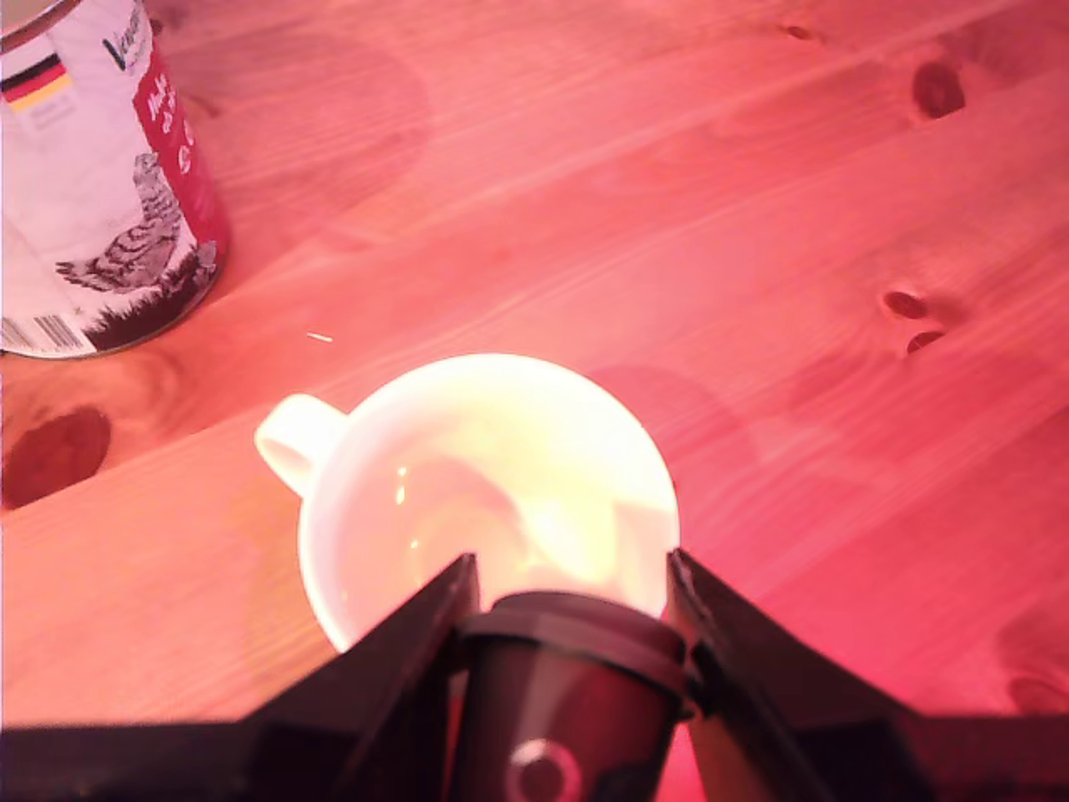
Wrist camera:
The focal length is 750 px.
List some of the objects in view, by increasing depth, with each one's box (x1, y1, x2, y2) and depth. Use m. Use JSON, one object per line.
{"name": "white mug", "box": [256, 354, 680, 652], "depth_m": 0.197}
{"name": "tin can", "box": [0, 0, 229, 359], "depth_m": 0.223}

